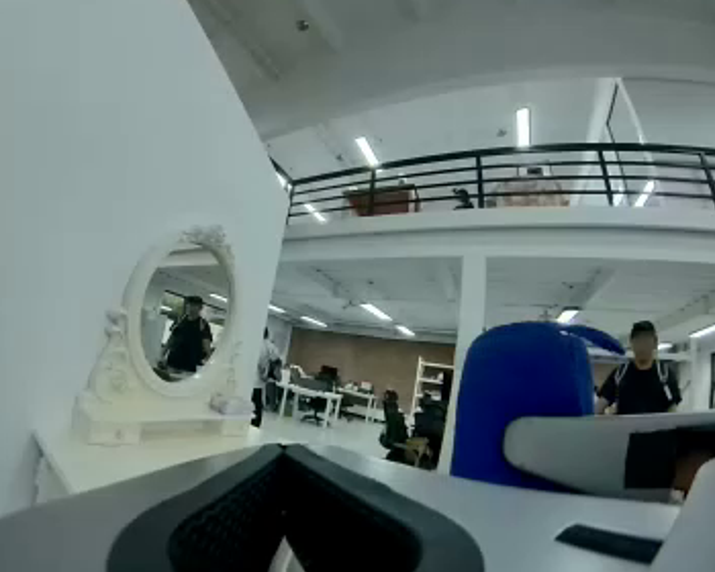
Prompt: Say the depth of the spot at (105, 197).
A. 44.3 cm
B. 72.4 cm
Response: B. 72.4 cm

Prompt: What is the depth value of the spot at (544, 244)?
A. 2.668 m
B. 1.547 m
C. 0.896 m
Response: A. 2.668 m

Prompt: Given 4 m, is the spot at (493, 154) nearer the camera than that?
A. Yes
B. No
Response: A. Yes

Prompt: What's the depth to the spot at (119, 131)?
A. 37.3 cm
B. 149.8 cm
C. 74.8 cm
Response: C. 74.8 cm

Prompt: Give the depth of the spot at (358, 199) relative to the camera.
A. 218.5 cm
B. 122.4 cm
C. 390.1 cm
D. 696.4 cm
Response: C. 390.1 cm

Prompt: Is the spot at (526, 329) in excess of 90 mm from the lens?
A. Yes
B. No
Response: A. Yes

